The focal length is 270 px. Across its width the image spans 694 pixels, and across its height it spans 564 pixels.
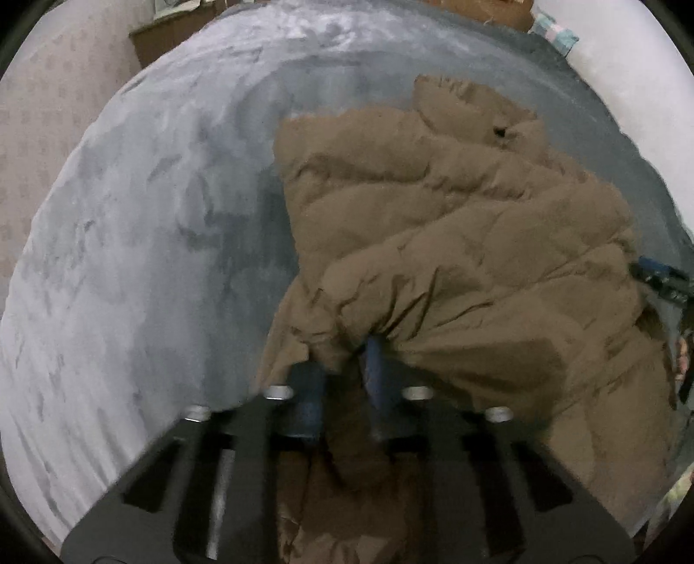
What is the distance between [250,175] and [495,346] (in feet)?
0.758

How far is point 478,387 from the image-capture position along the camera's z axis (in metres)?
0.123

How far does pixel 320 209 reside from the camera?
155 millimetres

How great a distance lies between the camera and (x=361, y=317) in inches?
4.93

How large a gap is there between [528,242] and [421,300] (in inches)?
3.40

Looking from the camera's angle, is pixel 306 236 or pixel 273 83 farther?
pixel 273 83

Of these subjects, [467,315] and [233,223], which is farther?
[233,223]

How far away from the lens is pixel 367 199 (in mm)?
154

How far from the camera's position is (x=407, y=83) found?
323 millimetres

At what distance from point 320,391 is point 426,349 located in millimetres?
60

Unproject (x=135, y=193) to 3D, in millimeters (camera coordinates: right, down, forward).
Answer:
(-222, -91, 206)

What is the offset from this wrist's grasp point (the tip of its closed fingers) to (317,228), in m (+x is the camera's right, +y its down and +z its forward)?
(-0.016, -0.064, 0.022)

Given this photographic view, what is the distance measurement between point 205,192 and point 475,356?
24.2cm

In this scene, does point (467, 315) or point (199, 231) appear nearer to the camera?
point (467, 315)

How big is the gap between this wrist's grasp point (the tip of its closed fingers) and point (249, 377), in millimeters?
72

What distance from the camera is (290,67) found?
32.1cm

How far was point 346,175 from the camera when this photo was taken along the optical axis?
167mm

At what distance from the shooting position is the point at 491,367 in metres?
0.117

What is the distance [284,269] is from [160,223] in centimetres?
13.0

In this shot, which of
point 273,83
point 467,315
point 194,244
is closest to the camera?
point 467,315

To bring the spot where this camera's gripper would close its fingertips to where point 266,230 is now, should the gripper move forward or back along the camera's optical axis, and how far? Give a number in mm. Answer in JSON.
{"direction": "forward", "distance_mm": 66}

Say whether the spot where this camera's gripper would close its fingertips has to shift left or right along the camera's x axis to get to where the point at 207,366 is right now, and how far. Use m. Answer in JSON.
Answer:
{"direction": "left", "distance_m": 0.090}

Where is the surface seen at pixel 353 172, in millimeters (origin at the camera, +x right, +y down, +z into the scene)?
(6, -71, 166)

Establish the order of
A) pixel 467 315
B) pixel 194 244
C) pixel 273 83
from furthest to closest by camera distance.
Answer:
pixel 273 83 → pixel 194 244 → pixel 467 315

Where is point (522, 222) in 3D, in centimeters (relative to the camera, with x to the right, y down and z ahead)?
(11.5, -3.7, 14.1)

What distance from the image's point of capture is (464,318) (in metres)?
0.129

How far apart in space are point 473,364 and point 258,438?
10.7cm
